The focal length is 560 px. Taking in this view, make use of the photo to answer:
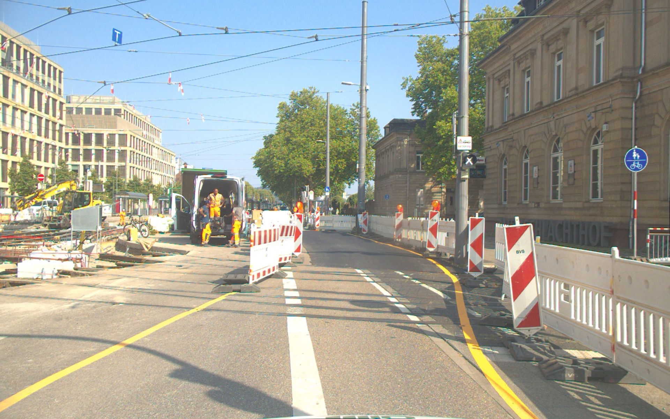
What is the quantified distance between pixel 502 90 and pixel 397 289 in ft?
86.0

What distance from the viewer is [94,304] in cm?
808

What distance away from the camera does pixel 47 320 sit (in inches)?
281

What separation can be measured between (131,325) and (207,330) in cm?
105

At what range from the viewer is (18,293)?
9207mm

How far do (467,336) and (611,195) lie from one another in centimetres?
1697

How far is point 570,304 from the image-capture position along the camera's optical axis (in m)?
6.10

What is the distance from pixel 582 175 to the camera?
23.0 m

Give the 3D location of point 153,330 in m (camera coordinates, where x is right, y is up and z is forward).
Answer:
(-2.19, -1.38, 6.59)

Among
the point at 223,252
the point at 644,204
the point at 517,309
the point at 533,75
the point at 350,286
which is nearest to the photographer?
the point at 517,309

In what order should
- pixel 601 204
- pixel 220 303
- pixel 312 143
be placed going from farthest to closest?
pixel 312 143 → pixel 601 204 → pixel 220 303

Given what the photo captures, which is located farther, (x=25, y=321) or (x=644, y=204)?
(x=644, y=204)

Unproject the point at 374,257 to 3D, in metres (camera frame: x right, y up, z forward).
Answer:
(0.93, -1.35, 15.50)

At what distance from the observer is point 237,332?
649cm

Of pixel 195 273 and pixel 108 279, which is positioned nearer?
pixel 108 279

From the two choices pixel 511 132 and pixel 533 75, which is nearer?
pixel 533 75

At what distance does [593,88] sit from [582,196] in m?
4.12

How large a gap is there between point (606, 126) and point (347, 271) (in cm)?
1339

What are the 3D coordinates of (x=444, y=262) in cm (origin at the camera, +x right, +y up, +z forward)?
(269, -138, 1452)

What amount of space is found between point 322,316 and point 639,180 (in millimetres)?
16811

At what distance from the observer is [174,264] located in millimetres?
14182

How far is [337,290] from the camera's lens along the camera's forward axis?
9881 mm

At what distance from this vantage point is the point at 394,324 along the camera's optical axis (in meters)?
7.07
